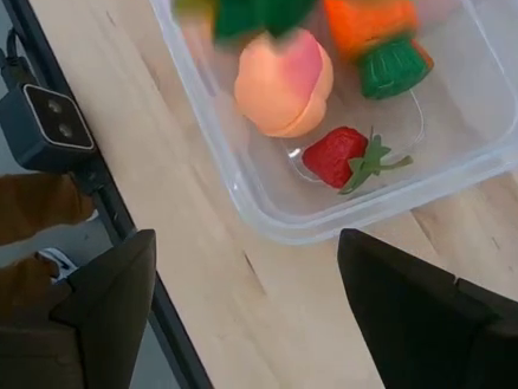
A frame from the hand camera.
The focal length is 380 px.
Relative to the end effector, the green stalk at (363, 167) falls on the right.
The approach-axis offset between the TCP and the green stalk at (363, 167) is 3.6 in.
